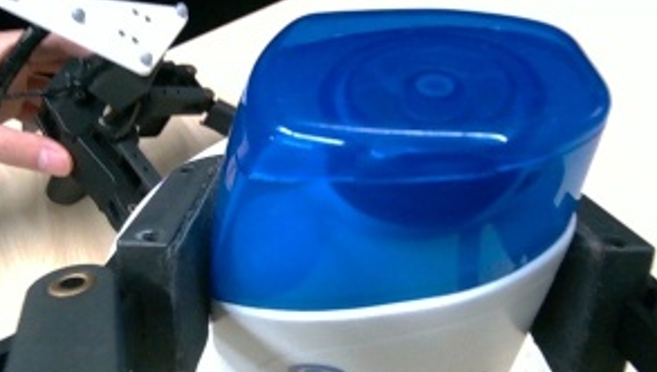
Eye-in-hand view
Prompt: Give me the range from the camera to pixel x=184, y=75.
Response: 32 cm.

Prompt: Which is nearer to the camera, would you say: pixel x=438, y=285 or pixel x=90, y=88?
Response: Pixel x=438, y=285.

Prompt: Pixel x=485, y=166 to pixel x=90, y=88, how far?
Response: 24 cm.

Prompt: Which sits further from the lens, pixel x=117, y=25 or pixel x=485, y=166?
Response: Pixel x=117, y=25.

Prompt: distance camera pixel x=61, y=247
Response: 32 cm.

